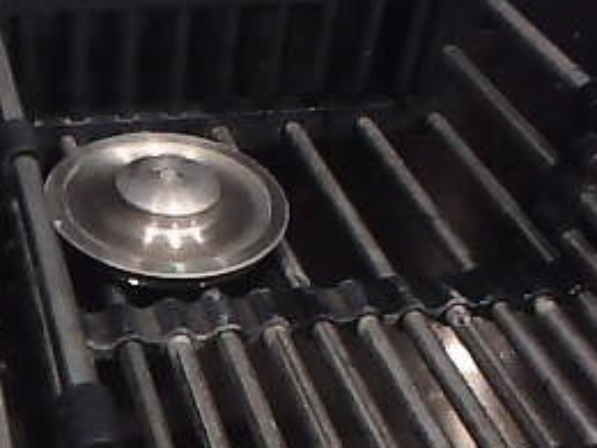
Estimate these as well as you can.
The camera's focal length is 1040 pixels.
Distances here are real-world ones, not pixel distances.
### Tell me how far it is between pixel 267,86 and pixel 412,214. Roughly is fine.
0.08 meters

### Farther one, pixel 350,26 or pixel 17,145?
pixel 350,26

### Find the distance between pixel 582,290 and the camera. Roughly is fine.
0.37 meters

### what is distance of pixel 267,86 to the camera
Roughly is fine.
0.43 meters

